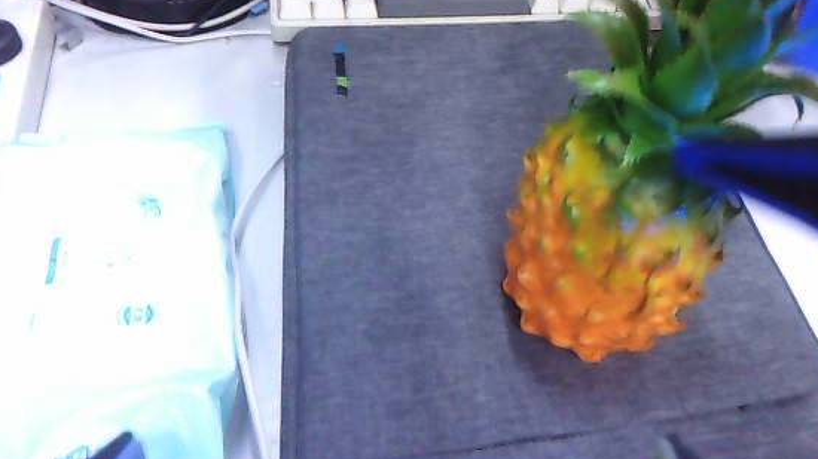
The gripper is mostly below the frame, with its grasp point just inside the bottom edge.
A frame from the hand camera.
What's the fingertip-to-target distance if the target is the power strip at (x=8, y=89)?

Approx. 41.7 cm.

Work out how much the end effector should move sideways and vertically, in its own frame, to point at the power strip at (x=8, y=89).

26.6 cm to the left; 7.4 cm down.

